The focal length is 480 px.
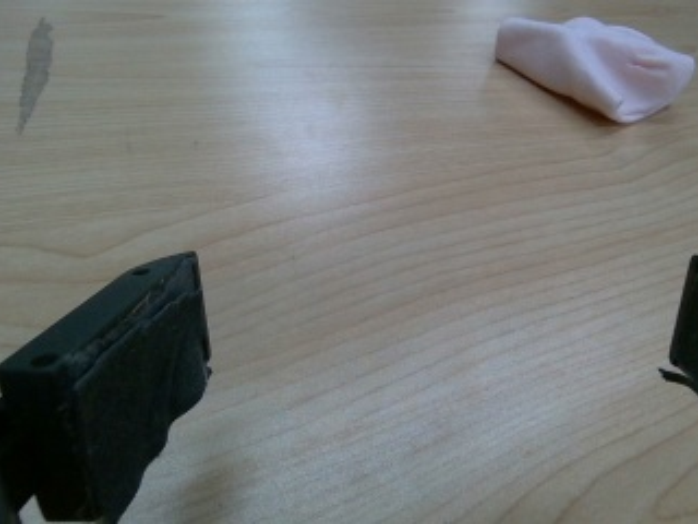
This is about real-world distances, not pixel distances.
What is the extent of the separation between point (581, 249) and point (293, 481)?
4.95 inches

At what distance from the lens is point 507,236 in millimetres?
167

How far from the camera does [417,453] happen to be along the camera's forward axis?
114 mm

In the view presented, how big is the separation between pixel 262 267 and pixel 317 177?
47mm

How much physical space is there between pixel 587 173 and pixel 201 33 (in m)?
0.197

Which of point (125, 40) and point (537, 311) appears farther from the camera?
point (125, 40)

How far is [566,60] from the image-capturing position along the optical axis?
0.227m

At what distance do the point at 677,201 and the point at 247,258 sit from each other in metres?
0.179

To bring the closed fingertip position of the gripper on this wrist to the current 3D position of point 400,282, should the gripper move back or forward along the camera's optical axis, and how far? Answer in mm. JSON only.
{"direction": "forward", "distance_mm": 36}

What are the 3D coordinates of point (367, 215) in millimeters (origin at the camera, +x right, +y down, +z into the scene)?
(7, -17, 168)

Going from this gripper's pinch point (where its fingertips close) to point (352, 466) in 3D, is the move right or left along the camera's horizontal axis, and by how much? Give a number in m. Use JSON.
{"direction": "left", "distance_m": 0.019}

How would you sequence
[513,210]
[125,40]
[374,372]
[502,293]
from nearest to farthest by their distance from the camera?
[374,372] < [502,293] < [513,210] < [125,40]

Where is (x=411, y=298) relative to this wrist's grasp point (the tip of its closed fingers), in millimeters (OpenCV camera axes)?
(0, 4, 33)

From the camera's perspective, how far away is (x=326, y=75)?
228mm

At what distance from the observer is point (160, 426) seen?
0.077m

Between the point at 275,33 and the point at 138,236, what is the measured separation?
0.499ft

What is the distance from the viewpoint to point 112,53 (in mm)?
220

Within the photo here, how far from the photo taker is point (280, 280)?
0.145 meters

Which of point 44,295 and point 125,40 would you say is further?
point 125,40

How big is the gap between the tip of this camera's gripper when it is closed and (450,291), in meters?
0.038

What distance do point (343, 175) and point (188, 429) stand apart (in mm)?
104

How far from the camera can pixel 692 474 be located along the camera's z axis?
115 millimetres

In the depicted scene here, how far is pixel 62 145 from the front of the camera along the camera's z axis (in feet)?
0.578

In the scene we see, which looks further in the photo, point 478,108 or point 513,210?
point 478,108

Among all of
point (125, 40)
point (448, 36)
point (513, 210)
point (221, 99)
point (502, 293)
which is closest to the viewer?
point (502, 293)

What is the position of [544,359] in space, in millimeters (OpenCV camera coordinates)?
(58, 29, 135)

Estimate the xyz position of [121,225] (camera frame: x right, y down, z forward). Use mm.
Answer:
(-70, -11, 154)
